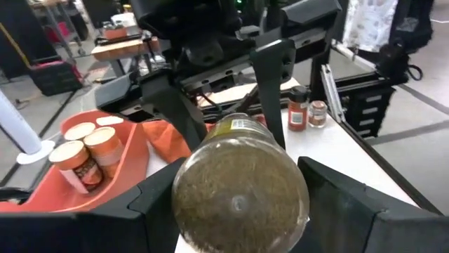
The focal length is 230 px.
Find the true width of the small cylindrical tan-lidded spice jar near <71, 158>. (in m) Approx. 0.059 meters
